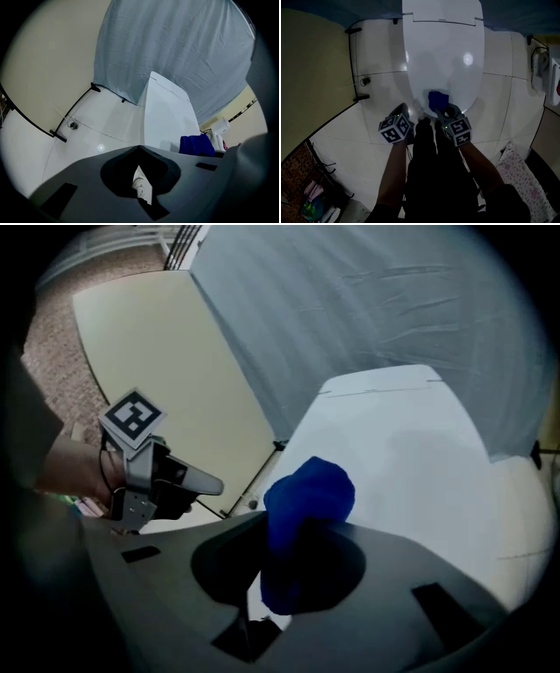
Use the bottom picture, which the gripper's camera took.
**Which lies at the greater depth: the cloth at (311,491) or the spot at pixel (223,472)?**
spot at pixel (223,472)

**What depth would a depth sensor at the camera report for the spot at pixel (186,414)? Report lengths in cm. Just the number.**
65.3

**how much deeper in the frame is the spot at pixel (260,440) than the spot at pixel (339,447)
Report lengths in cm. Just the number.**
83.1

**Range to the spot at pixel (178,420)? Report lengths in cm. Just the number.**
62.5

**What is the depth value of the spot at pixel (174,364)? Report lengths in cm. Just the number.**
57.0

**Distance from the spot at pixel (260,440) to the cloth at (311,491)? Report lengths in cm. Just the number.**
100.4

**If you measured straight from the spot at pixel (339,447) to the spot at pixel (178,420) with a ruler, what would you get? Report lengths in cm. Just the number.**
80.0

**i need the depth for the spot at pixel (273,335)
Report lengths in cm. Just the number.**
61.4

